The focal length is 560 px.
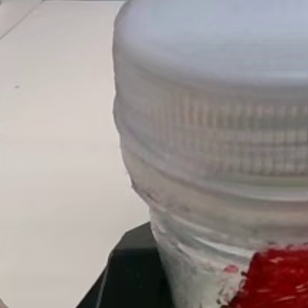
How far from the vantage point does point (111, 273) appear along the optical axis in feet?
0.23

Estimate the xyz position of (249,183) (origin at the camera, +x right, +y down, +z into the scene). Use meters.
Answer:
(0.009, 0.003, 0.052)

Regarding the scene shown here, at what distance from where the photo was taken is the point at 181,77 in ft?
0.17

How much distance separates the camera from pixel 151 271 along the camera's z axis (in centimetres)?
7.0

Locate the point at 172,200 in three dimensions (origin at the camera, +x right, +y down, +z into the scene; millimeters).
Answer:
(2, 5, 58)

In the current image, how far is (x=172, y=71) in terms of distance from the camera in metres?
0.05

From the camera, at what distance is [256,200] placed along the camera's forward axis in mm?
53

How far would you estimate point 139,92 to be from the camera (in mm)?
56

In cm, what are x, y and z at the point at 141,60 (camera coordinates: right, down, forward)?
(-0.1, -0.9, 5.5)

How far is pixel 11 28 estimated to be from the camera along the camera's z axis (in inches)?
23.99

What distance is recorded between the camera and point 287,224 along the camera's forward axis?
0.05 meters

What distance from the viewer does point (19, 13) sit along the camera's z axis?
0.65 metres
